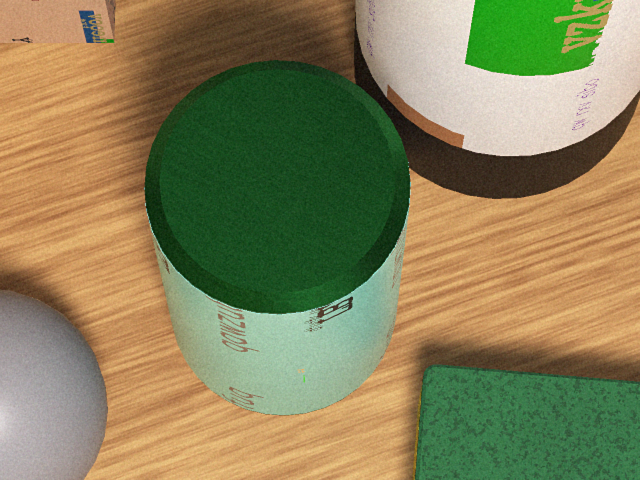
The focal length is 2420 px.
(1) how far away is the surface at (206,338) from the camera in this shot
Give it in centimeters. Number only.
Solution: 63.8
(2) how far away is the surface at (115,202) from the camera in this shot
Give it in centimeters. Number only.
Solution: 72.1
(3) how far away is the can at (279,233) from the camera in this shot
Give it in centimeters. Number only.
Solution: 59.1
